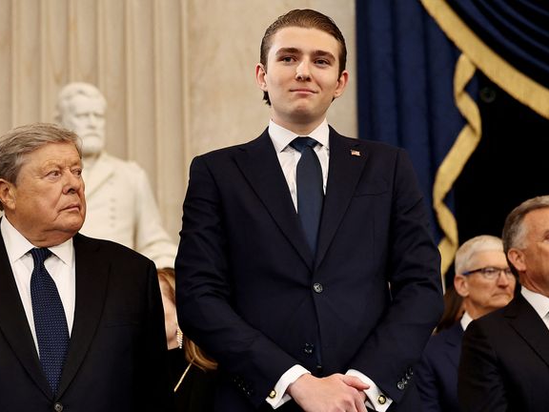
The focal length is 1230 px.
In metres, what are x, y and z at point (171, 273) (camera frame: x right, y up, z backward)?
(-0.41, -0.27, -4.91)

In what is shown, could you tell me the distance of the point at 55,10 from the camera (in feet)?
21.7

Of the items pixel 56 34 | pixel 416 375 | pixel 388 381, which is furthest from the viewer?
pixel 56 34

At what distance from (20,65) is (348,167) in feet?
11.9

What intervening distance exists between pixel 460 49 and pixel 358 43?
1.84 feet

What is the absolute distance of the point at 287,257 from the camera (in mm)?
3145

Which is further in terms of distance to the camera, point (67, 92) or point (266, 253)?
point (67, 92)

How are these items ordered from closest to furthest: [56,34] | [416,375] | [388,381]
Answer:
[388,381] < [416,375] < [56,34]

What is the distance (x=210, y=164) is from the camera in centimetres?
334

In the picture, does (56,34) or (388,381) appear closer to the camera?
(388,381)

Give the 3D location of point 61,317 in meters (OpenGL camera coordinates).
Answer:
(-0.56, -0.29, -3.26)

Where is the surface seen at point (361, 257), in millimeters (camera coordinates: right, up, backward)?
(225, -134, -3169)

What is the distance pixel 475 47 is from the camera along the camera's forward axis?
6.64m

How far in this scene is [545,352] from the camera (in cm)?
405

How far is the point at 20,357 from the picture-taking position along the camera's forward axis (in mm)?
3146

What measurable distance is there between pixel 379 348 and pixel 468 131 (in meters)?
3.78

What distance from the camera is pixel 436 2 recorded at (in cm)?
669

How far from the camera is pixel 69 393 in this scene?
316cm

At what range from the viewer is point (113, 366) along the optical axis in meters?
3.25

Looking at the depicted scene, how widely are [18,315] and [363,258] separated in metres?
0.91

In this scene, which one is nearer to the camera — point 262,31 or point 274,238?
point 274,238

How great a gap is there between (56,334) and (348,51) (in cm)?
390

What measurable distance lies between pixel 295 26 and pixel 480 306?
7.86 ft
